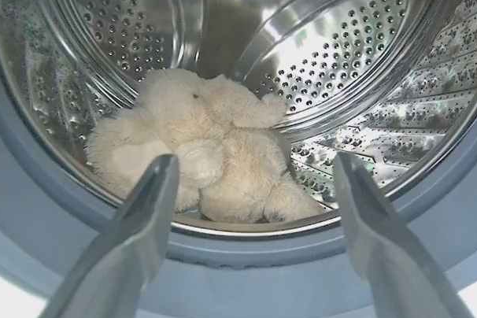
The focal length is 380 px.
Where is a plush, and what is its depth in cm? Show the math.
Pixel: (197, 118)
Edge pixels: (197, 206), (229, 79)
Span in pixels = √((229 − 197)² + (206 − 79)²) = 131 px
Physical span ≈ 14.1 cm
Distance = focal length × physical span ÷ span in pixels = 380 × 14.1 ÷ 131 = 40.9 cm
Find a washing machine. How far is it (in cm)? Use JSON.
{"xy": [371, 2], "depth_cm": 53.0}
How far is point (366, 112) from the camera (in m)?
0.55
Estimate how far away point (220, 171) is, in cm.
40.0
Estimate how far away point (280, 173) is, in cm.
44.4
